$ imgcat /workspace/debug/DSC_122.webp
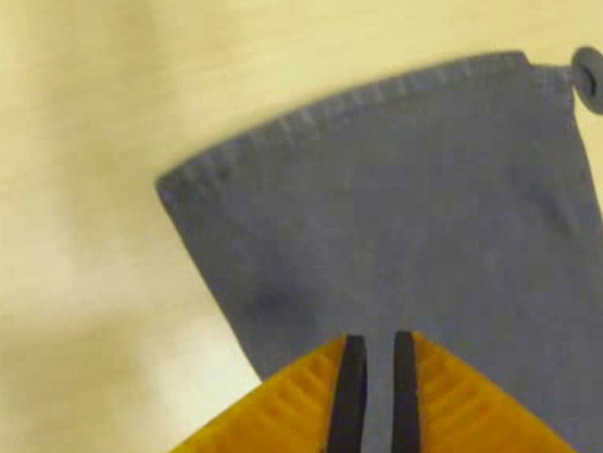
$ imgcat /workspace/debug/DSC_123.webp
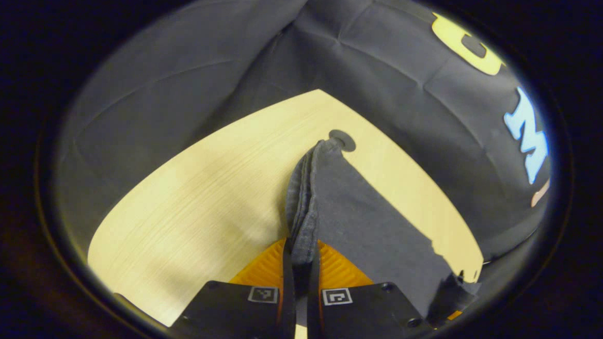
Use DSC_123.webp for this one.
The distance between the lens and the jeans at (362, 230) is 21.2 cm.
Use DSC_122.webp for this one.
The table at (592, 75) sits 32.5 cm from the camera.
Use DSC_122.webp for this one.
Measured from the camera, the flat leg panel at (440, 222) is 26.6 cm away.
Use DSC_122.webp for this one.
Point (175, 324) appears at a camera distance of 23.2 cm.
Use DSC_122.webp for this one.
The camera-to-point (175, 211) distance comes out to 22.6 cm.
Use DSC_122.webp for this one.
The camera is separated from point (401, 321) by 25.8 cm.
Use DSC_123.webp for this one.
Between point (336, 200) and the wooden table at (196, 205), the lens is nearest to the wooden table at (196, 205).
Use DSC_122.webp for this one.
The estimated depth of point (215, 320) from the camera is 23.9 cm.
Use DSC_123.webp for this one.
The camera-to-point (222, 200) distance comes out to 19.6 cm.
